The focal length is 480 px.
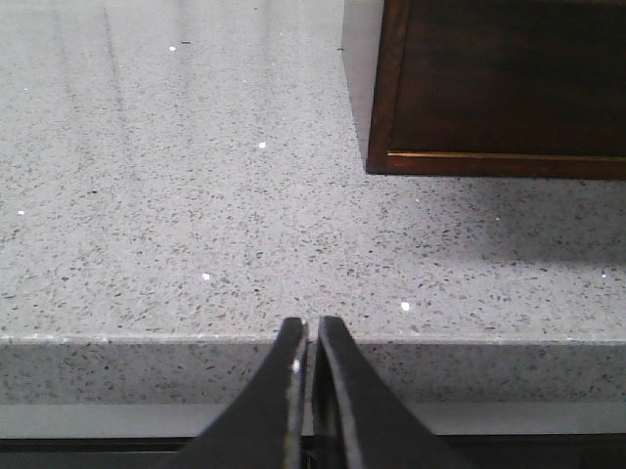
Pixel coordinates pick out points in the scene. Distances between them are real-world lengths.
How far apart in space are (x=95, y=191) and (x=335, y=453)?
20.9 cm

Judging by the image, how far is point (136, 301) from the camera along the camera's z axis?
0.604 feet

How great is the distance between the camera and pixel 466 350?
17.4cm

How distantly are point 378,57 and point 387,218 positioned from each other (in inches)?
3.05

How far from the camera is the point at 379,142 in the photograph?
25.5 centimetres

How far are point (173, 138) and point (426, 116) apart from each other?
0.155 m

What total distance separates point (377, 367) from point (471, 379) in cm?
3.7

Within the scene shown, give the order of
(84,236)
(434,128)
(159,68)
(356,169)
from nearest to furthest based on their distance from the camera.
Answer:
(84,236)
(434,128)
(356,169)
(159,68)

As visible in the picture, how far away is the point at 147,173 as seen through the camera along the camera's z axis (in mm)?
264

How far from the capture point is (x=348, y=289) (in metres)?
0.192

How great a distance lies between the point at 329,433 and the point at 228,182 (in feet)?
0.612

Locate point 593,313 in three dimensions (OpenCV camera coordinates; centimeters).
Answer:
(10.7, 3.8, 18.5)

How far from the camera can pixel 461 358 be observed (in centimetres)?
17.6

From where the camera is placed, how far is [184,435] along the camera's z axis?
19.2cm

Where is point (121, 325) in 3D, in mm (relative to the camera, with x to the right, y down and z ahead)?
(-69, 41, 174)

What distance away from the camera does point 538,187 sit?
0.854 feet

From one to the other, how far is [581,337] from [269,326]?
4.46 inches

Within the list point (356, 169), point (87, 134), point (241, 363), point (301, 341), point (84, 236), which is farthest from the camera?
point (87, 134)

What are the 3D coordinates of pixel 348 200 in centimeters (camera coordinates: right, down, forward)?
(1.8, -0.6, 24.5)

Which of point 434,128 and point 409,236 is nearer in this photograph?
point 409,236

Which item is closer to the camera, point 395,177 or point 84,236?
point 84,236

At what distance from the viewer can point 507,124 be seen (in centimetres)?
25.1
